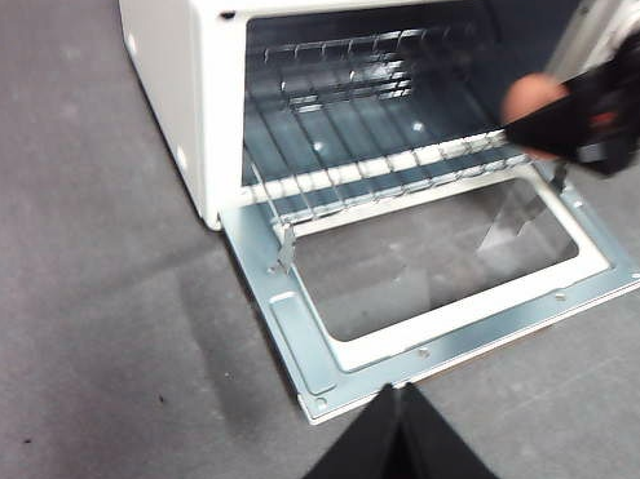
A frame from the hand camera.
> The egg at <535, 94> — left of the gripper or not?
no
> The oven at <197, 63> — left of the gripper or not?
yes
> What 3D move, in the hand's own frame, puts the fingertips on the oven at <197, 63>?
Shift 0.105 m to the left, 0.058 m up and 0.213 m forward.
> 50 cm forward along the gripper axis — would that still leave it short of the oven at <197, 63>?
no
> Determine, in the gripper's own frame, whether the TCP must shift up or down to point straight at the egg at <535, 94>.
For pointing at the egg at <535, 94>, the required vertical shift in gripper coordinates is up.
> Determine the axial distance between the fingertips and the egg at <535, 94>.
Around 0.303 m to go.
